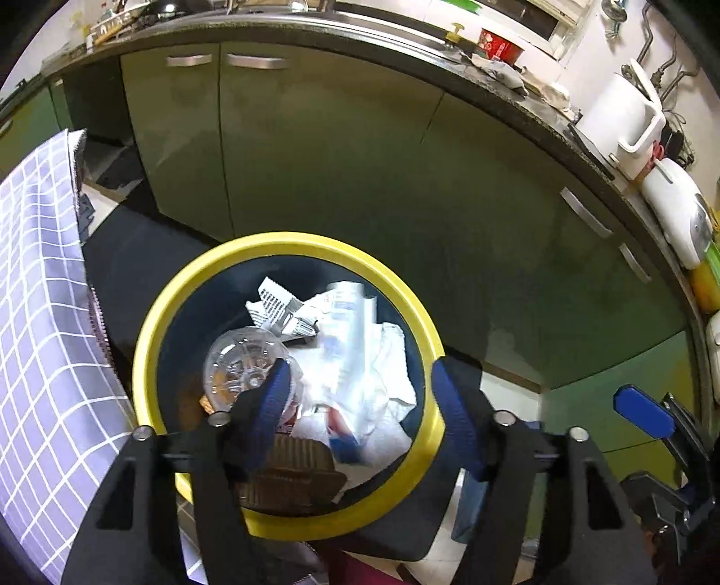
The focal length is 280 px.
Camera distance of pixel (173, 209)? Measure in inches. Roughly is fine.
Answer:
31 in
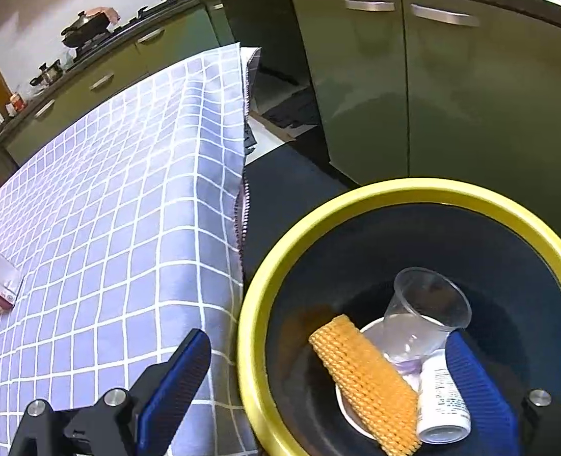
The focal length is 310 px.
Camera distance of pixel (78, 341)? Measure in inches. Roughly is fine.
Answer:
6 in
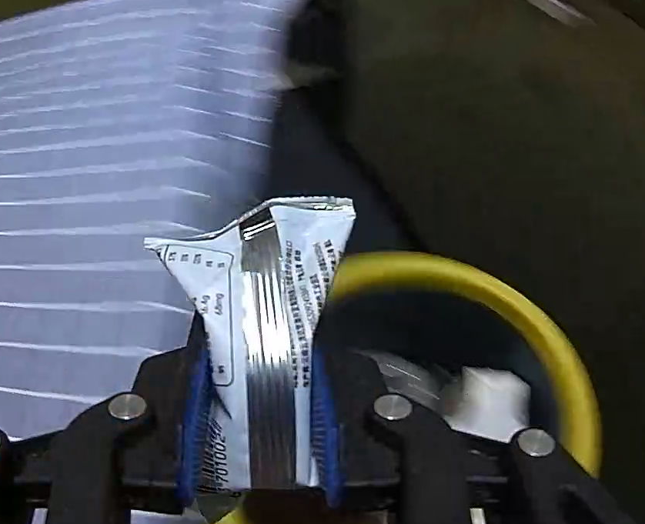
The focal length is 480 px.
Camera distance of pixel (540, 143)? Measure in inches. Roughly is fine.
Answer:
23 in
